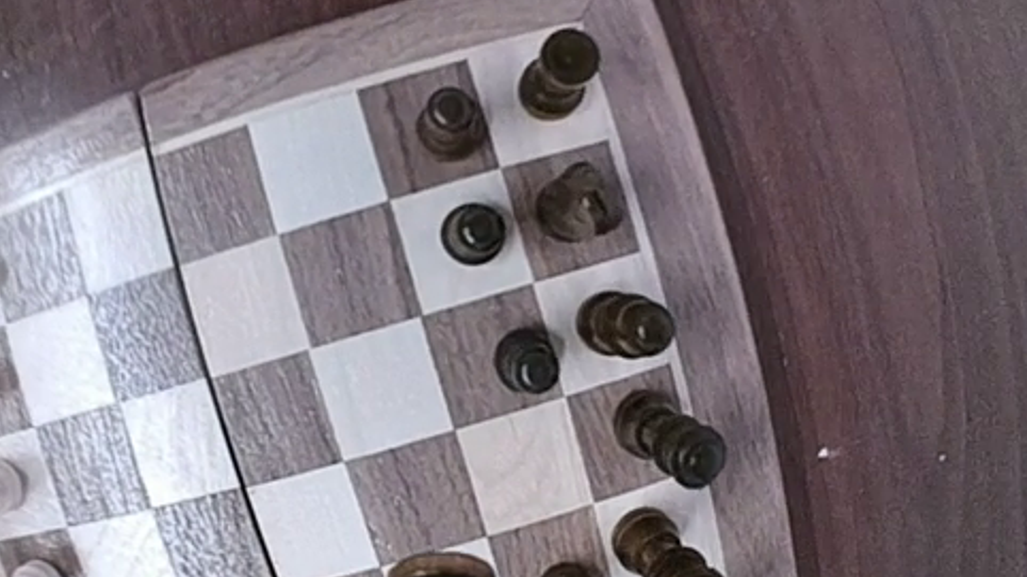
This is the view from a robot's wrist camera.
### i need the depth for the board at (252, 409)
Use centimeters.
The depth is 18 cm.

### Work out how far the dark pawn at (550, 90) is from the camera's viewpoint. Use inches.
It's roughly 7 in from the lens.

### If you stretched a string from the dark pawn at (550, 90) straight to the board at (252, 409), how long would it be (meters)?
About 0.11 m apart.

